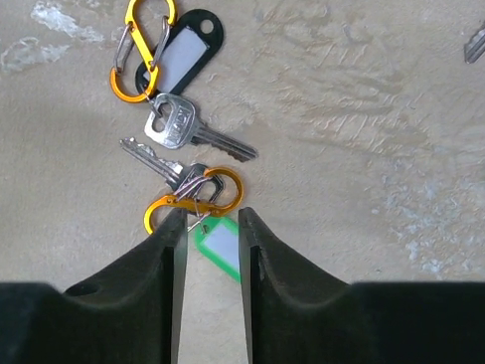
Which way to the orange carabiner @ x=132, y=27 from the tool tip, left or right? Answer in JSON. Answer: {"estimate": "left"}
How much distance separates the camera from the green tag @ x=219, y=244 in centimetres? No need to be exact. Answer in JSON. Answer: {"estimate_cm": 19}
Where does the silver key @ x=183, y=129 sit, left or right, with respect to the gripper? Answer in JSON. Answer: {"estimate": "left"}
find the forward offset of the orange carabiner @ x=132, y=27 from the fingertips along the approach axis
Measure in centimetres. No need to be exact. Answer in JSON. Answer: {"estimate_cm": 8}
